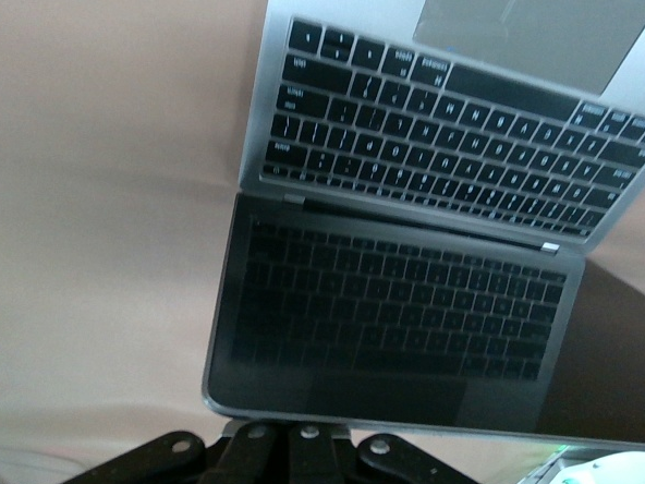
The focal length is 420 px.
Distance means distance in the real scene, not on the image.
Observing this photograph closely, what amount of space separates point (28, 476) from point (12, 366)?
0.23 m

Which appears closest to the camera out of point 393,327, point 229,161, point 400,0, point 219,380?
point 219,380

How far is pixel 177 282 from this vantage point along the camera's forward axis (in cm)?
35.1

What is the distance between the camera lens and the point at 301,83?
0.26 meters

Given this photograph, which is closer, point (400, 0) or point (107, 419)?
point (400, 0)

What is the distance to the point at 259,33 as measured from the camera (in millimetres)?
242

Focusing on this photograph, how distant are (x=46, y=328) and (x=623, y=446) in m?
0.42

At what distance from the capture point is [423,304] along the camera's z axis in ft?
0.77

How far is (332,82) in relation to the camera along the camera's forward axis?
0.26 meters

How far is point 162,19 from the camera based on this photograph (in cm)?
23.3

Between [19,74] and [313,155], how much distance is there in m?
0.18

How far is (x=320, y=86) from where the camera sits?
25.9 centimetres

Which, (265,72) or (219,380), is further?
(265,72)

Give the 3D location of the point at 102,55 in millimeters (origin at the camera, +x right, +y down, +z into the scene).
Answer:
(-128, -109, 242)

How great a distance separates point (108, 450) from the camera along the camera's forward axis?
499 millimetres

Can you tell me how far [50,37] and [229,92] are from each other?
10.1cm

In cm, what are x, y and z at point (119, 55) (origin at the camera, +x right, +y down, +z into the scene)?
(-11.8, -10.9, 24.3)

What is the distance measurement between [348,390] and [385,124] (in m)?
0.18

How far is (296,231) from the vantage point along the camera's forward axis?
0.27 meters

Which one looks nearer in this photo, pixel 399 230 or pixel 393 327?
pixel 393 327

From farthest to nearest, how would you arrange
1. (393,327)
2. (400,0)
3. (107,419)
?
1. (107,419)
2. (400,0)
3. (393,327)

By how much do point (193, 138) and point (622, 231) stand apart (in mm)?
353

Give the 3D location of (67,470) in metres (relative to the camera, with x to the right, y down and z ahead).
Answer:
(-0.319, 0.285, 0.521)
